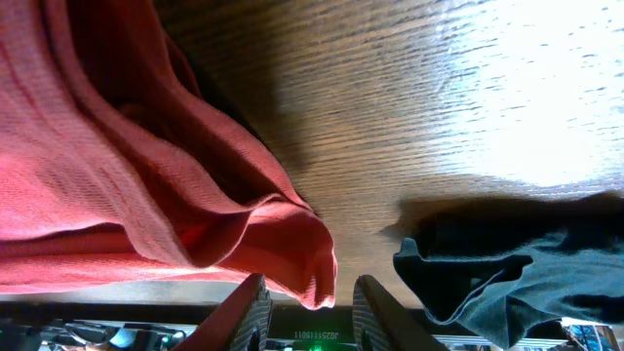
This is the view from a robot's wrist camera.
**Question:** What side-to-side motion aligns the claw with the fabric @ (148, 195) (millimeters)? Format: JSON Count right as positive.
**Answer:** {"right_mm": -29}

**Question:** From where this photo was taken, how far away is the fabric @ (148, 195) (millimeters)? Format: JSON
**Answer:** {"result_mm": 58}

